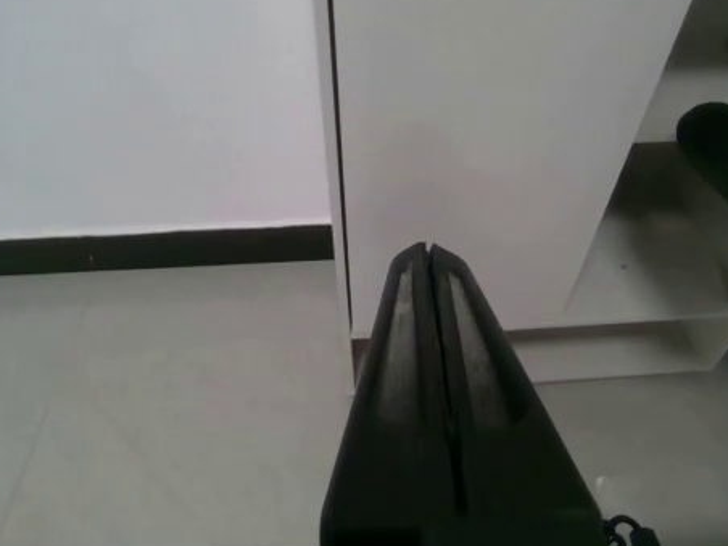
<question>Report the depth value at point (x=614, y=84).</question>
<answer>About 344 mm from the camera.</answer>
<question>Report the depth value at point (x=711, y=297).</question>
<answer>About 546 mm from the camera.</answer>
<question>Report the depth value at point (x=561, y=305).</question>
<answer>About 504 mm from the camera.</answer>
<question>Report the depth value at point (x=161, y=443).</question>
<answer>About 584 mm from the camera.</answer>
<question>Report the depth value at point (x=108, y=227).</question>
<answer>About 687 mm from the camera.</answer>
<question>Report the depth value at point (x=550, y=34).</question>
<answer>About 319 mm from the camera.</answer>
